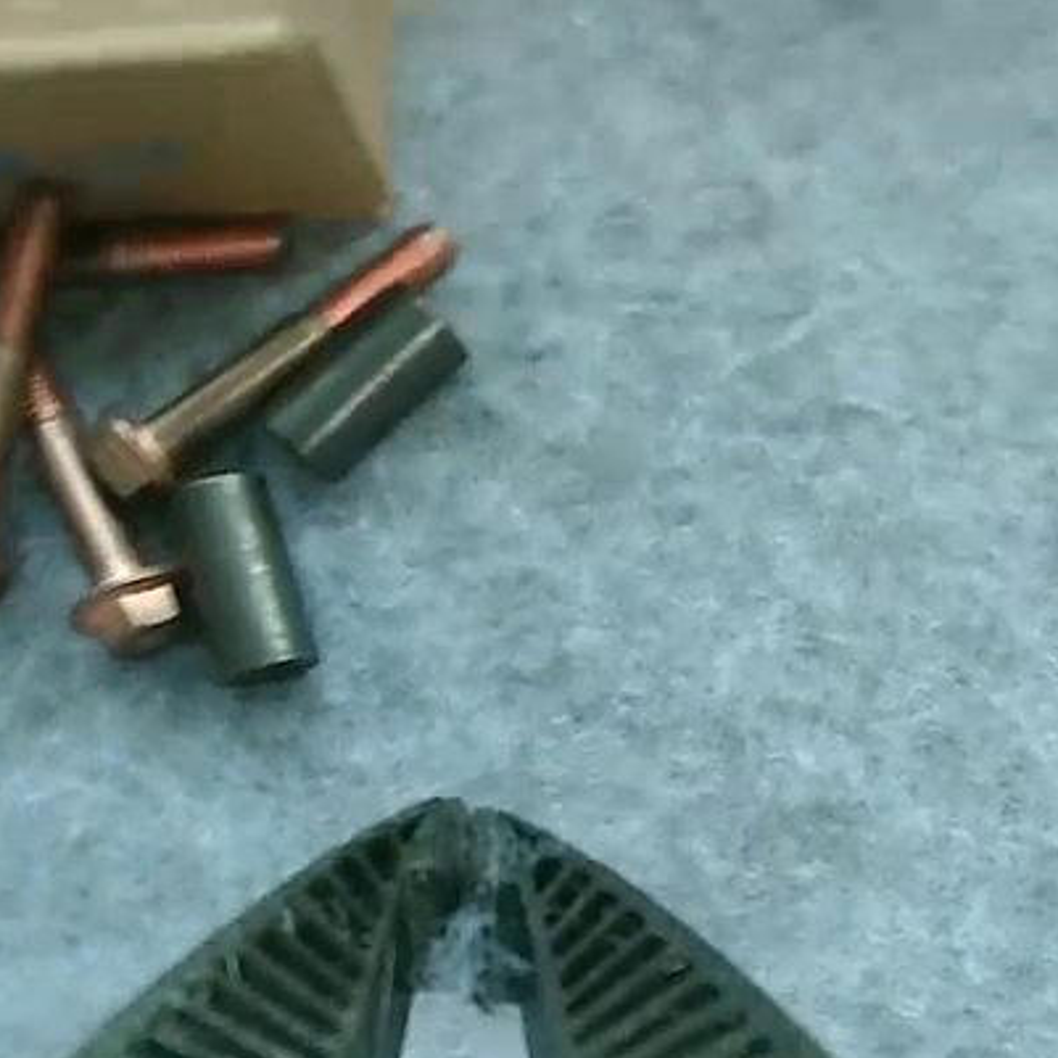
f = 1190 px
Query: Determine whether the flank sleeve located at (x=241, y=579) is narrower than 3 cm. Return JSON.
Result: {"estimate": true}
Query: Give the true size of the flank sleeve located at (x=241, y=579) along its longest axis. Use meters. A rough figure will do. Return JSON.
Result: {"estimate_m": 0.04}
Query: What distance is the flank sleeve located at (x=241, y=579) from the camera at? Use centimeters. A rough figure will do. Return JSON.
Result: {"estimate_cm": 20}
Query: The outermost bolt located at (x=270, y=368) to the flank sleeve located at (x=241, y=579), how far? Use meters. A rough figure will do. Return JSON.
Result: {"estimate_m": 0.04}
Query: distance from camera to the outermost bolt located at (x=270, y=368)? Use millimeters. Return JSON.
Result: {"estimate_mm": 209}
